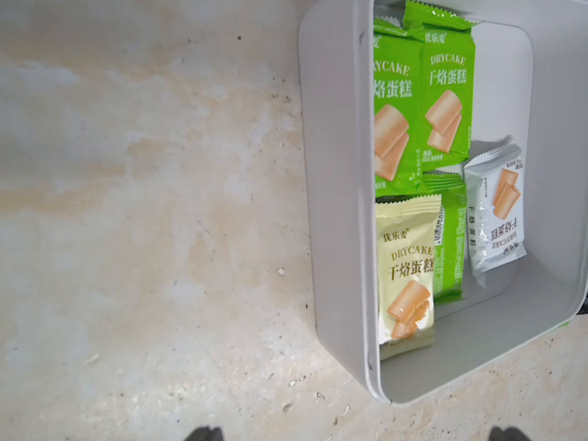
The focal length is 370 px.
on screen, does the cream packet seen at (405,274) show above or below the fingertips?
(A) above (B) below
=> (A)
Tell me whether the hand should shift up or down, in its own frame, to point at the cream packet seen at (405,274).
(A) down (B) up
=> (A)
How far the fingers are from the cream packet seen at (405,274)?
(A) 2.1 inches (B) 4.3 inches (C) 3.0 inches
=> (B)
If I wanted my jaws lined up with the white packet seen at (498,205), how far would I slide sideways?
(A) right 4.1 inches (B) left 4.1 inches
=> (A)
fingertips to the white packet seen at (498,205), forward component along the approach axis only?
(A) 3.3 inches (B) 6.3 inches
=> (B)
